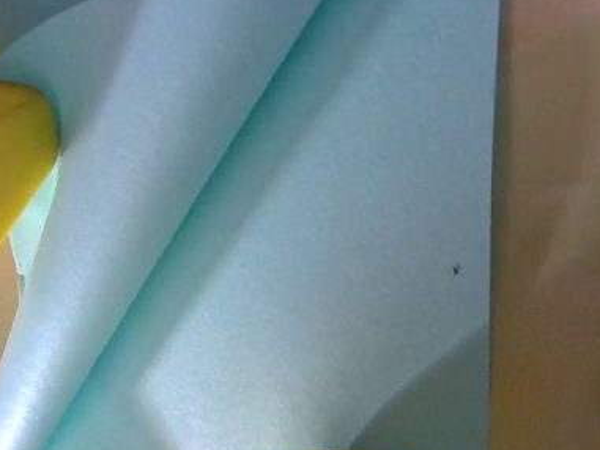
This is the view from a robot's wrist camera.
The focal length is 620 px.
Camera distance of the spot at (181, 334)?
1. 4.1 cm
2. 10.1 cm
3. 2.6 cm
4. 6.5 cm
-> 2
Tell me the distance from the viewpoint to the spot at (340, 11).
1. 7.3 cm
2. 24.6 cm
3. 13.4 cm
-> 1
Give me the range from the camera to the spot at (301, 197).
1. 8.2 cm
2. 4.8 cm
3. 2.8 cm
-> 1
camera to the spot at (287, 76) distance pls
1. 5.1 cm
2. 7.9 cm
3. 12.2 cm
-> 2
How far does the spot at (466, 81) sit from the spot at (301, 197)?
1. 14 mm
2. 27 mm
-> 2
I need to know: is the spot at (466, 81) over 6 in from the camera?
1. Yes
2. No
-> 2
